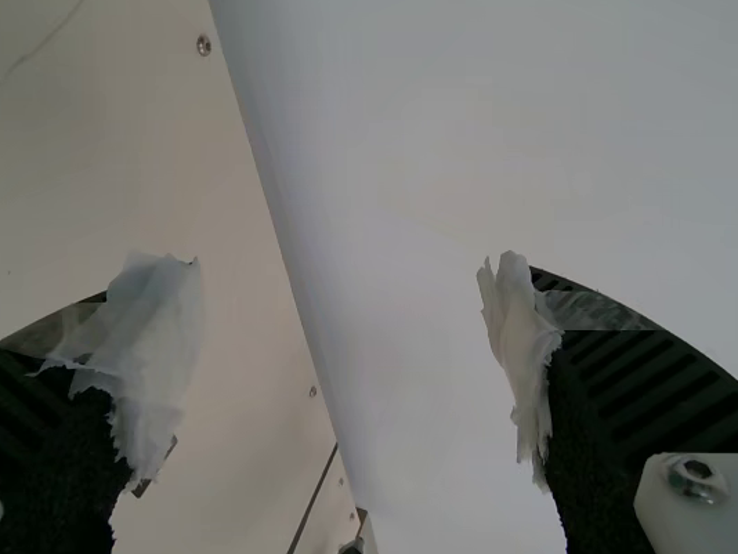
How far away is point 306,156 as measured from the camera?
0.508 meters

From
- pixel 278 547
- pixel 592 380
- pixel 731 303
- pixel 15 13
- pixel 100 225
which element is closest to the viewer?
pixel 592 380

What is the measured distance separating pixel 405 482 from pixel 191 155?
2.181 feet

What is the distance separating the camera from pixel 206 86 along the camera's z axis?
0.400 metres

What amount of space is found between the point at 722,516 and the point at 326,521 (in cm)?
86.7

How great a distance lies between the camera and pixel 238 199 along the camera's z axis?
46.5 centimetres

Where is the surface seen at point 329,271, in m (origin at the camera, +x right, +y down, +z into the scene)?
(-0.044, -0.006, 0.605)

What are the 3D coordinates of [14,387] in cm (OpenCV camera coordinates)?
(-5.5, 1.7, 8.5)

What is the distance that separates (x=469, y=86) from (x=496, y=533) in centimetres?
73.8

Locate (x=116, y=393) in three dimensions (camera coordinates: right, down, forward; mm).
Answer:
(-43, 20, 92)

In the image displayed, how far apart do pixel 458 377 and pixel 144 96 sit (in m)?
0.458

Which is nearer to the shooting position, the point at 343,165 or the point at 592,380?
the point at 592,380

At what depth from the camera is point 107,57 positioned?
0.314 m

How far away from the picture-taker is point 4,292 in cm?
28.6

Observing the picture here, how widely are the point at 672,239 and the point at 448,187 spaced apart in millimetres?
187

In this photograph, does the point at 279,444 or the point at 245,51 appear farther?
the point at 279,444

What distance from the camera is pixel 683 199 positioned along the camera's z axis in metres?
0.403

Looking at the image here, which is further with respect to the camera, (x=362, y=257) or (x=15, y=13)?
(x=362, y=257)

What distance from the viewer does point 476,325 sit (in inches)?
22.75

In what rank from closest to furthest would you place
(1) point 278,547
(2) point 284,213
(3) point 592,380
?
1. (3) point 592,380
2. (2) point 284,213
3. (1) point 278,547

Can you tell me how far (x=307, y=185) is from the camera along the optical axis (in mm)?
531

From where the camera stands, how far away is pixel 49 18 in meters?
0.278

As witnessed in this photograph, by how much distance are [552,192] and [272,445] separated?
1.344ft
